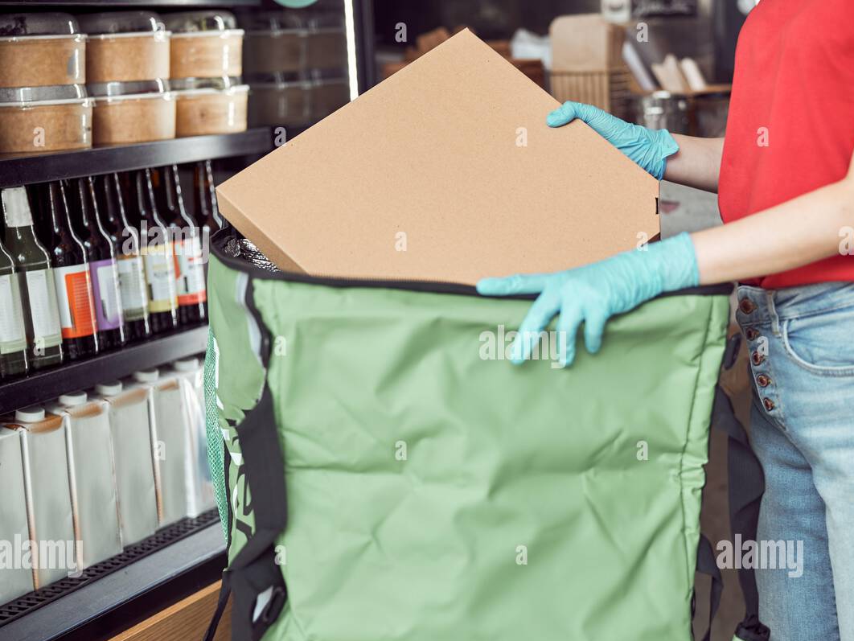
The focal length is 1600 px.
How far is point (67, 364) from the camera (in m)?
2.063
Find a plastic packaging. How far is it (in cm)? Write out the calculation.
Location: (91, 475)
Edge pixels: (79, 392), (101, 560)
Apparent size = √((101 − 79)² + (560 − 392)²) = 169 px
Real size ≈ 23.0 cm
Distance = focal length × real size ÷ apparent size = 1600 × 23.0 ÷ 169 = 217.8 cm
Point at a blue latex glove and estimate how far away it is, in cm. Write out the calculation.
Location: (595, 293)
Edge pixels: (519, 326), (695, 257)
Apparent size = √((695 − 519)² + (326 − 257)²) = 189 px
Real size ≈ 17.1 cm
Distance = focal length × real size ÷ apparent size = 1600 × 17.1 ÷ 189 = 144.8 cm
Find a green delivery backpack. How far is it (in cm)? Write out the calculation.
Location: (466, 486)
Edge pixels: (210, 431), (753, 536)
Apparent size = √((753 − 210)² + (536 − 431)²) = 553 px
Real size ≈ 50.8 cm
Distance = focal length × real size ÷ apparent size = 1600 × 50.8 ÷ 553 = 147.0 cm
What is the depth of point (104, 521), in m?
2.176
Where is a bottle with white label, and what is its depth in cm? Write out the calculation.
Location: (125, 257)
Edge pixels: (107, 174), (142, 337)
Apparent size = √((142 − 107)² + (337 − 174)²) = 167 px
Real size ≈ 23.2 cm
Distance = focal length × real size ÷ apparent size = 1600 × 23.2 ÷ 167 = 222.3 cm
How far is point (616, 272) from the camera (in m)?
1.467
